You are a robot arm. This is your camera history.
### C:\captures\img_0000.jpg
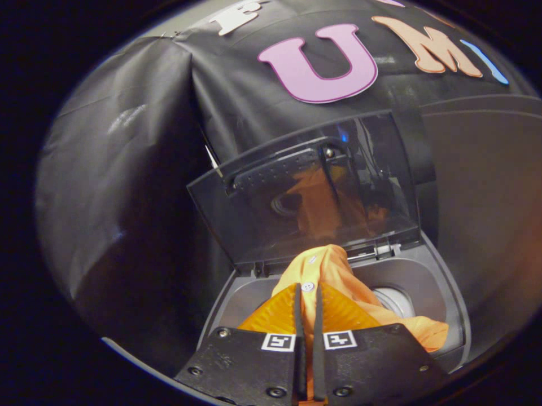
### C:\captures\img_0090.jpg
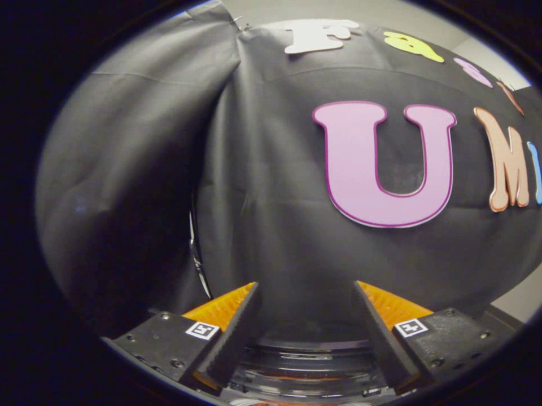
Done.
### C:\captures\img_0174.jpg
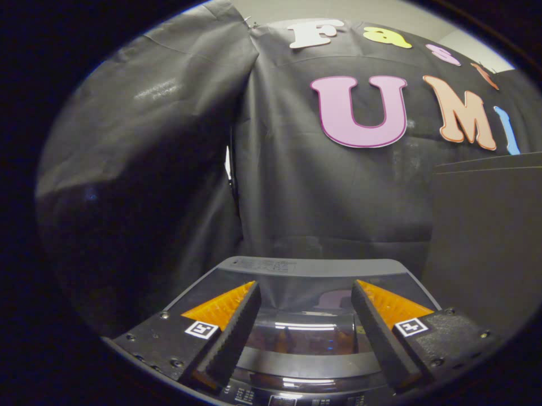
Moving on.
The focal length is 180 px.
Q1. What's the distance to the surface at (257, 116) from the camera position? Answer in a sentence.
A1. The surface at (257, 116) has a depth from the camera of 47.0 cm.

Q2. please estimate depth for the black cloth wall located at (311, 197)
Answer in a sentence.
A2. The camera is separated from the black cloth wall located at (311, 197) by 52.6 cm.

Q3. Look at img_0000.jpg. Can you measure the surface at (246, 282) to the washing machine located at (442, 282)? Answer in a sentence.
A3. In the real scene, the surface at (246, 282) and the washing machine located at (442, 282) are separated by 31.4 cm, point to point.

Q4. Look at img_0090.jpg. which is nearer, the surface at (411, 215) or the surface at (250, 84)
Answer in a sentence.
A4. For the surface at (411, 215) versus the surface at (250, 84), closer to the camera is the surface at (411, 215).

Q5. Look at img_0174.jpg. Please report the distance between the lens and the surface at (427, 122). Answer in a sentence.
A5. As far as I can tell, the surface at (427, 122) is 35.2 cm from the camera.

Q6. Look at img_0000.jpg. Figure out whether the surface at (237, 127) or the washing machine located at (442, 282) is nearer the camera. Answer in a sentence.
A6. Of the two, the washing machine located at (442, 282) and the surface at (237, 127), the one nearest the camera is the washing machine located at (442, 282).

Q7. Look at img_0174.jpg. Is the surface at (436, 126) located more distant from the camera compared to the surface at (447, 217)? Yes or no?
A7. Yes

